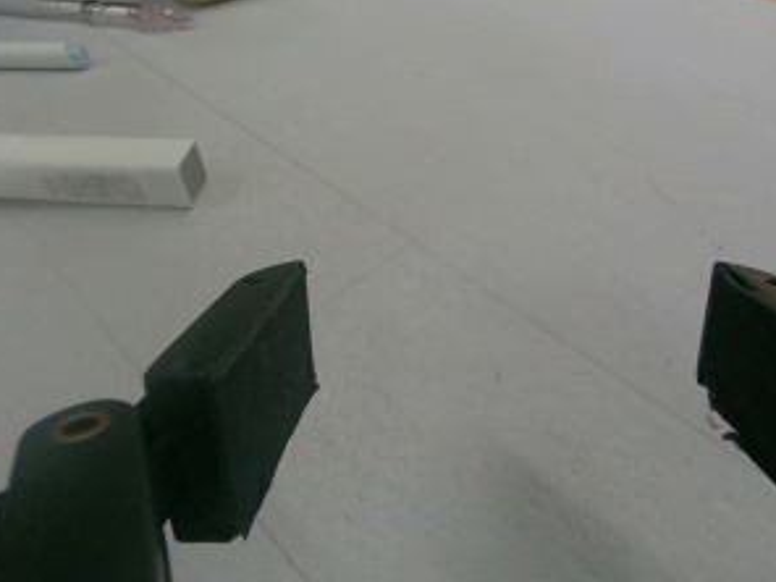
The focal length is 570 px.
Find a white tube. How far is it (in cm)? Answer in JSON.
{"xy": [98, 169], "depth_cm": 20.1}
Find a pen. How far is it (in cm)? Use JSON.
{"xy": [148, 17], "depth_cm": 32.1}
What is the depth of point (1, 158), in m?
0.201
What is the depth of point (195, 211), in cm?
21.2
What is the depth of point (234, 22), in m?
0.327
